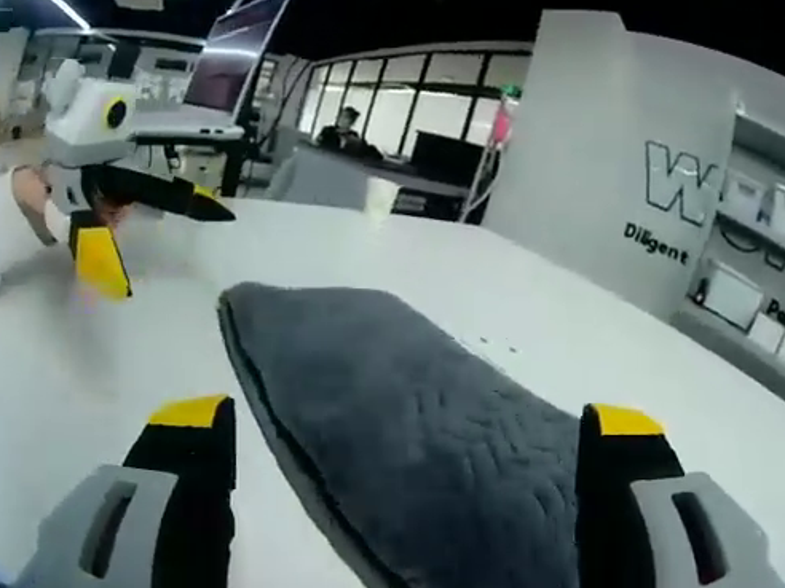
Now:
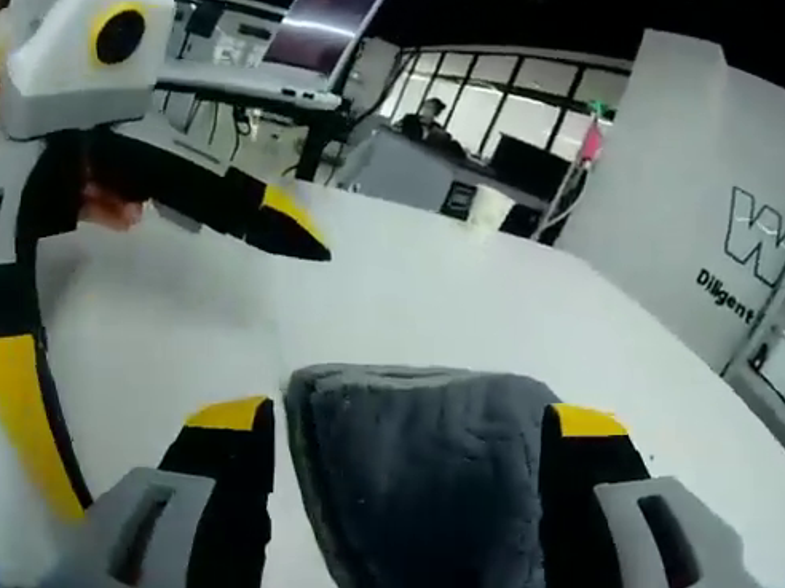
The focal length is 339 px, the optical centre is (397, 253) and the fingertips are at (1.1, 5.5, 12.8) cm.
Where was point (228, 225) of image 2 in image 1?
[181, 209]
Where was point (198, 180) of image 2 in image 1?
[160, 186]
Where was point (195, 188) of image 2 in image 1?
[159, 191]
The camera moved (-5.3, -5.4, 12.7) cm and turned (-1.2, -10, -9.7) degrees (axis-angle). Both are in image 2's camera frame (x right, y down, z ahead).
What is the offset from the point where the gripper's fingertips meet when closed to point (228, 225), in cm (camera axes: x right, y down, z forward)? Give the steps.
Match in image 1: (181, 209)
Lens distortion: too large to triangulate
Estimated depth ≈ 16.1 cm
Right of the camera ≈ -8.8 cm
Down from the camera ≈ -1.5 cm
Offset = (right, down, depth) − fingertips = (-8.8, -1.5, 16.1) − (1.1, 5.5, 12.8) = (-9.9, -7.0, 3.3) cm
Would the fingertips close on that exact spot? no
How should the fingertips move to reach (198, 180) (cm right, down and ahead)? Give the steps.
Match in image 1: (160, 186)
Lens distortion: too large to triangulate
Estimated depth ≈ 14.3 cm
Right of the camera ≈ -9.8 cm
Down from the camera ≈ -3.6 cm
Offset = (right, down, depth) − fingertips = (-9.8, -3.6, 14.3) − (1.1, 5.5, 12.8) = (-10.9, -9.1, 1.5) cm
Would the fingertips close on that exact spot? no
